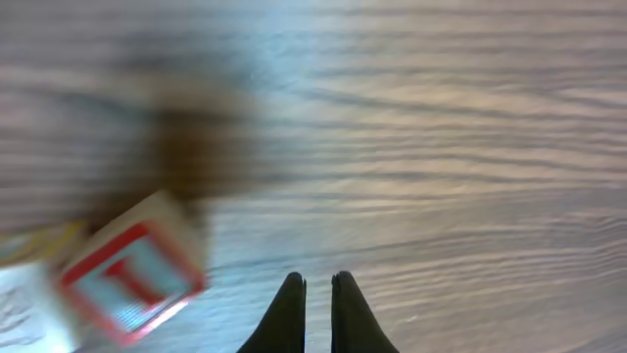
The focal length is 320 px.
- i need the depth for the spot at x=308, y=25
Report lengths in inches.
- The distance between the lens and the spot at x=308, y=25 is 4.5 inches.
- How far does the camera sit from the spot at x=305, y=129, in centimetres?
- Relative to the camera, the spot at x=305, y=129 sits at a depth of 12.4 centimetres.
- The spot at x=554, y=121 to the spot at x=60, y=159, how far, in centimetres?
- The spot at x=554, y=121 and the spot at x=60, y=159 sit about 21.4 centimetres from each other.
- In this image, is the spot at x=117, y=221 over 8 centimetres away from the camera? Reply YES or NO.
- YES
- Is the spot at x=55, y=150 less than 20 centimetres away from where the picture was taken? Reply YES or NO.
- YES
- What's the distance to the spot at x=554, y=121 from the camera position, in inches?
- The spot at x=554, y=121 has a depth from the camera of 6.3 inches.
